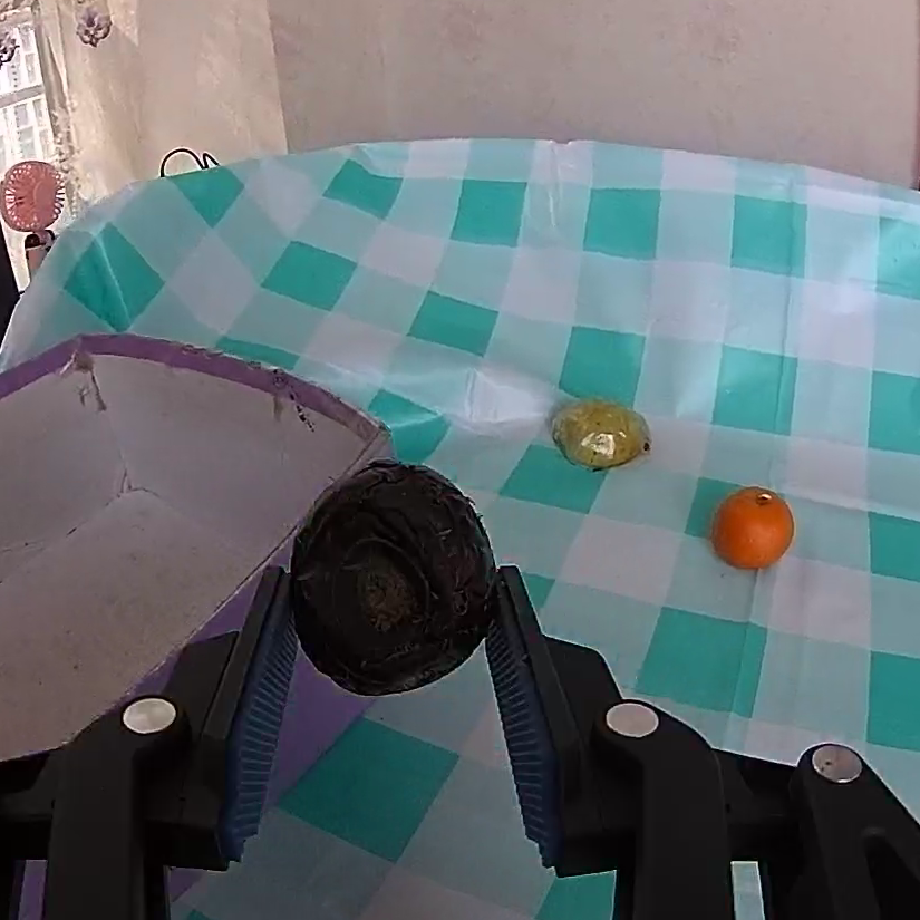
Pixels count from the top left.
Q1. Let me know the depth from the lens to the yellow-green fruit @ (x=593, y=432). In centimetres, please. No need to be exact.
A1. 41 centimetres

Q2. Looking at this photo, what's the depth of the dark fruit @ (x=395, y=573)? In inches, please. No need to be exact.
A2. 4 inches

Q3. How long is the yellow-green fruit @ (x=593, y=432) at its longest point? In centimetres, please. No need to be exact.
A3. 6 centimetres

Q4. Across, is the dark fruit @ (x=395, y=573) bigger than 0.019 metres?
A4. Yep

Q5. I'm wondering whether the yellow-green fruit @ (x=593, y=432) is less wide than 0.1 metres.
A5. Yep

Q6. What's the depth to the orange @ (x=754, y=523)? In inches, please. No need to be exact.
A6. 12 inches

